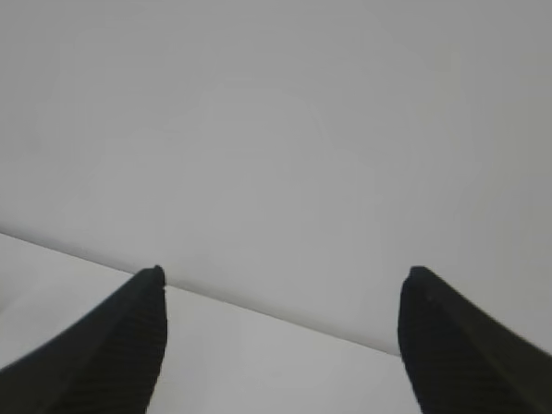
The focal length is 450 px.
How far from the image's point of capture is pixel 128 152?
1.931ft

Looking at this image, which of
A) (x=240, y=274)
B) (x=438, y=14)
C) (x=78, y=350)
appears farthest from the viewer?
(x=240, y=274)

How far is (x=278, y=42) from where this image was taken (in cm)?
44.2

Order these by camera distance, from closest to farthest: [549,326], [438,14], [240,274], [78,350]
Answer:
[78,350] → [438,14] → [549,326] → [240,274]

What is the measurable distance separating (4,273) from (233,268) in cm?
34.9

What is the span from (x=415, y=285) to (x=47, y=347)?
0.253 ft

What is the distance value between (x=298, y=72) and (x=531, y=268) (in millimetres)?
305

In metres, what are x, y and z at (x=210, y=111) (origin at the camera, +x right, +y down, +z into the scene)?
(-0.074, -0.108, 0.509)

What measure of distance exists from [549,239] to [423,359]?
40.2cm

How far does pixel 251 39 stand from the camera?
450mm

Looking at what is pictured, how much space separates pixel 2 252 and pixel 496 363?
0.80m

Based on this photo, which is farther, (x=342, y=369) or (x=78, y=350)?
(x=342, y=369)

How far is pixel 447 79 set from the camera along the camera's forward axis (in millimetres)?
400

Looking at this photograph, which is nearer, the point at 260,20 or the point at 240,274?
the point at 260,20

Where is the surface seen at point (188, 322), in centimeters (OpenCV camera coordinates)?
(-11.5, 15.1, 60.9)

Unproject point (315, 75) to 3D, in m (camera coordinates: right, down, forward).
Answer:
(0.039, -0.130, 0.443)

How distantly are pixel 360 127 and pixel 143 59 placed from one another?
0.839 ft

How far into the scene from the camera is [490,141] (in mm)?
412

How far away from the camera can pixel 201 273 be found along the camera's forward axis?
2.140ft

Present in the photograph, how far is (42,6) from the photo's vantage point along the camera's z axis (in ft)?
1.73

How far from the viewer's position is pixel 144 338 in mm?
104

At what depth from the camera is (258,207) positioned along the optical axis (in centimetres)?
55.2
